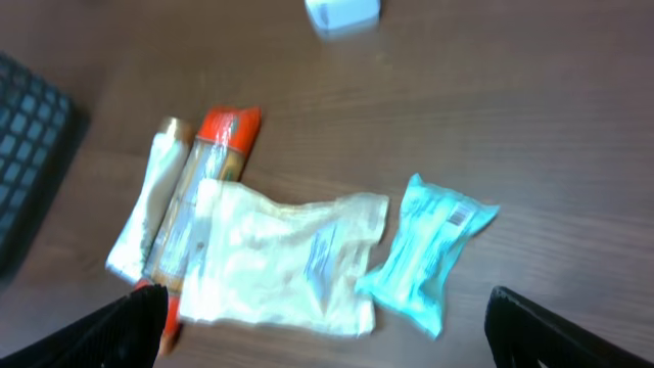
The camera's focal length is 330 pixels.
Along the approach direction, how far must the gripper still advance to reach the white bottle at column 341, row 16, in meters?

0.409 m

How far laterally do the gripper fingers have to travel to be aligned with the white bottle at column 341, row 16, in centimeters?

2.0 cm to the right

